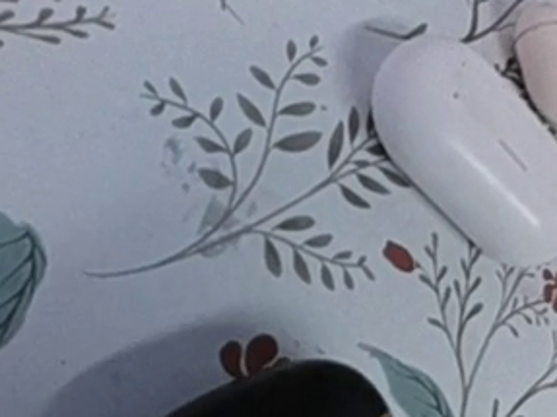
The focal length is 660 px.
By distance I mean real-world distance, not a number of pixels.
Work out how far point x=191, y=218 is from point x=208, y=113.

2.4 cm

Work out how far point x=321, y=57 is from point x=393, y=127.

2.6 cm

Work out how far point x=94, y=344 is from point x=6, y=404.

1.8 cm

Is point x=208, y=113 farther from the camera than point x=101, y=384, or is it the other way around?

Point x=208, y=113

